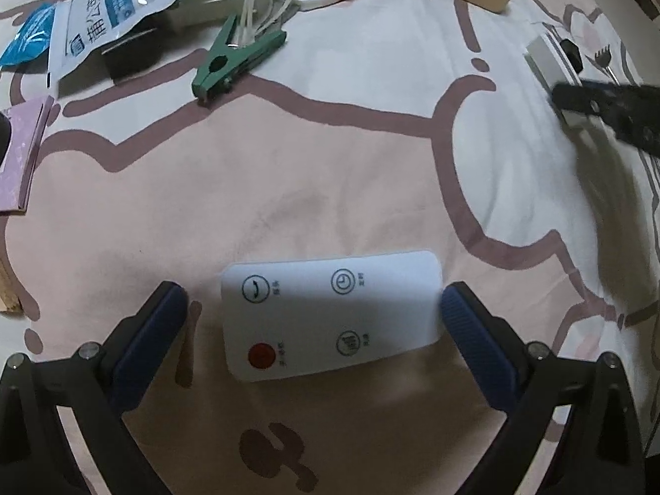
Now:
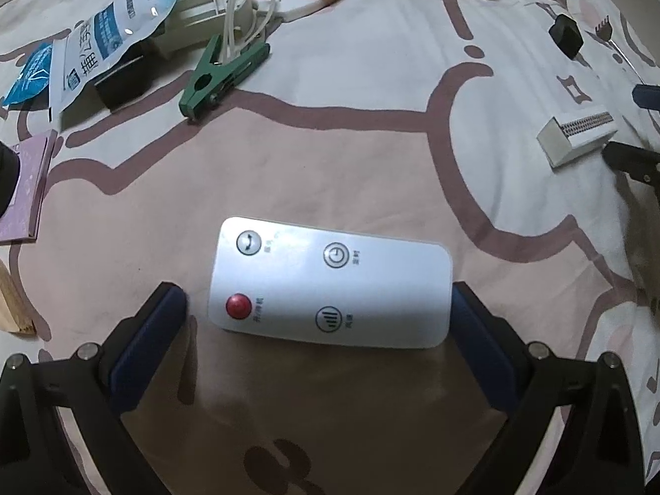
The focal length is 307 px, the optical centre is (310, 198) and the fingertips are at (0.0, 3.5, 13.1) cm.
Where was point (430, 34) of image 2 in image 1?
[441, 42]
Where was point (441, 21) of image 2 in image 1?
[452, 30]
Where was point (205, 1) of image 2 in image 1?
out of view
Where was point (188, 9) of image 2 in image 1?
out of view
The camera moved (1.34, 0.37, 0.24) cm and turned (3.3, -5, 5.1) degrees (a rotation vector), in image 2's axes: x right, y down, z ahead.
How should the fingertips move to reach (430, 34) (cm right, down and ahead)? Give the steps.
Match in image 1: (441, 42)
Lens distortion: large, but it mostly cancels out here
Without the rotation = (441, 42) rotated by (-3.3, 5, -5.1) degrees = (456, 46)
Shift in x = 456 - 430 = 26 px
Pixels from centre = 456 - 310 = 146 px
Depth = (focal length * move right - pixels from centre * move ahead) / shift = (307 * 1.34 - 146 * 0.24) / 26 = (411.38 - 35.04) / 26 = 376.34 / 26 = 14.5 cm
Right of the camera: about 6.7 cm
Down from the camera: about -9.3 cm
From the fingertips = (right, down, depth) - fingertips = (6.7, -9.3, 14.5) - (0.0, 3.5, 13.1) = (6.7, -12.8, 1.4) cm
Between the fingers? no
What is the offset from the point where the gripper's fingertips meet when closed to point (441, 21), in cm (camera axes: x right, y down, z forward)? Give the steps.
Match in image 1: (452, 30)
Lens distortion: large, but it mostly cancels out here
Without the rotation = (452, 30) rotated by (-3.3, 5, -5.1) degrees = (466, 33)
Shift in x = 466 - 441 = 25 px
Pixels from centre = 466 - 310 = 156 px
Depth = (focal length * move right - pixels from centre * move ahead) / shift = (307 * 1.34 - 156 * 0.24) / 25 = (411.38 - 37.44) / 25 = 373.94 / 25 = 15.0 cm
Right of the camera: about 7.8 cm
Down from the camera: about -10.7 cm
From the fingertips = (right, down, depth) - fingertips = (7.8, -10.7, 15.0) - (0.0, 3.5, 13.1) = (7.8, -14.2, 1.9) cm
Between the fingers? no
